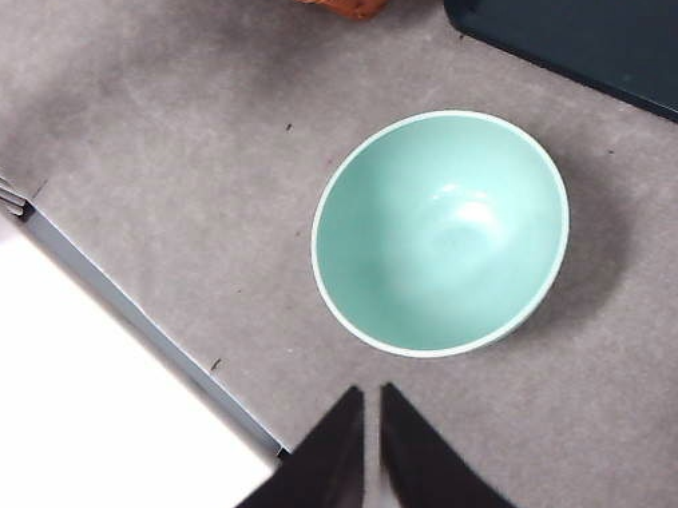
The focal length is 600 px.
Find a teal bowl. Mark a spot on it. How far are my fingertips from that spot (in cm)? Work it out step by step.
Where the fingertips would meet: pixel (373, 404), depth ≈ 12.3 cm
Teal bowl: pixel (440, 234), depth ≈ 32.9 cm
Ahead = object depth − fingertip depth = 32.9 − 12.3 = 20.6 cm
Right of the fingertips ≈ 3.8 cm
Down from the fingertips ≈ -4.4 cm
Straight-line distance = √(ahead² + right² + down²) = √(20.6² + 3.8² + (-4.4)²) = 21.4 cm
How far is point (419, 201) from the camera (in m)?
0.328
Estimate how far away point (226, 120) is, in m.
0.415
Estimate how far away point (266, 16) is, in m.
0.432
